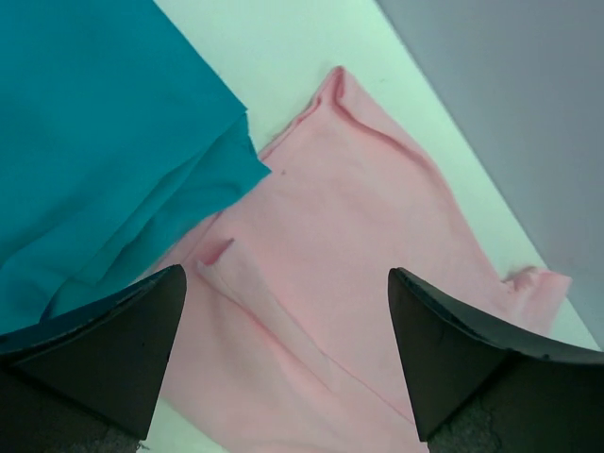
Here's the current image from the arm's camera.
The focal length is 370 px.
(1) What's the z-distance of the spot at <82, 155> from the camera? I need it in millimetres. No need to be exact. Tell me briefly.
Solution: Its depth is about 200mm.
(2) What's the z-distance of the spot at <318, 421> from the camera? I need it in millimetres. No need to be exact. Tell me briefly.
Solution: Its depth is about 322mm.
(3) What's the z-distance of the spot at <561, 96> from the camera? I need it in millimetres. No need to be exact. Tell me briefly.
Solution: Its depth is about 347mm.
(4) What's the z-distance of the spot at <87, 237> from the camera? I need it in millimetres. No need to be exact. Tell me briefly.
Solution: Its depth is about 204mm.
